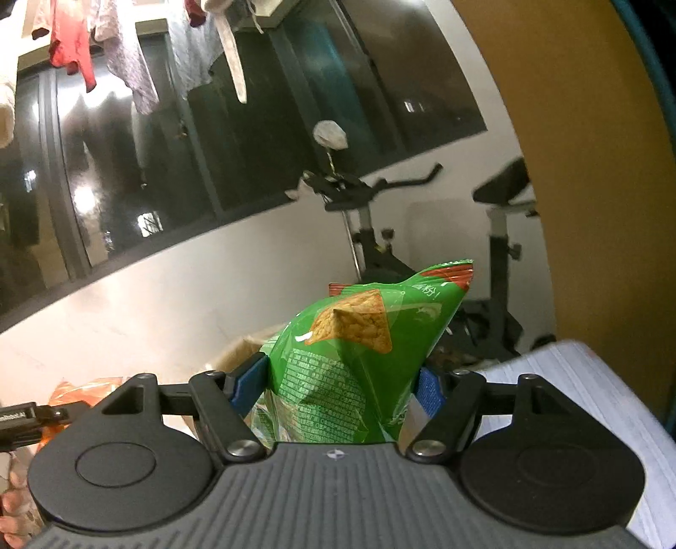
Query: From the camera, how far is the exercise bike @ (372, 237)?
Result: 126.8 centimetres
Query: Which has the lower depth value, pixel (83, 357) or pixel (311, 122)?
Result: pixel (83, 357)
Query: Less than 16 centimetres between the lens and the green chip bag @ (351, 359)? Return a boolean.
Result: true
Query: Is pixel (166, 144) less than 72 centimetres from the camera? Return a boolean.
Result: false
